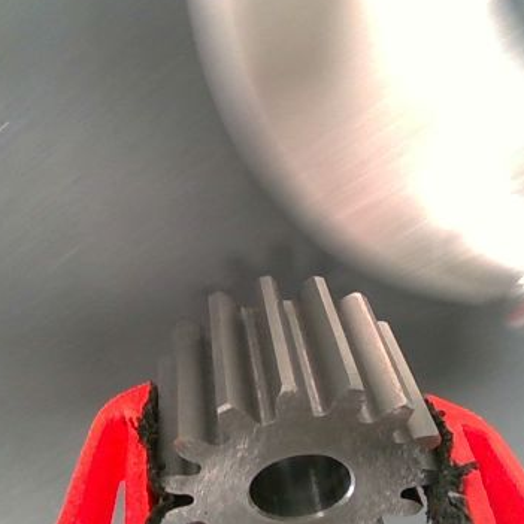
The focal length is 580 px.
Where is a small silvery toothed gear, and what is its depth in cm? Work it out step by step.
Pixel: (299, 430)
Opposite edges: (161, 425), (428, 413)
Size in pixels = √((428 − 161)² + (425 − 413)²) = 267 px
True size ≈ 3.8 cm
Depth = focal length × true size ÷ size in pixels = 580 × 3.8 ÷ 267 = 8.3 cm
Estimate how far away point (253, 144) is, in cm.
10.5
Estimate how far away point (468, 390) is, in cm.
14.2
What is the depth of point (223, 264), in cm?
11.7
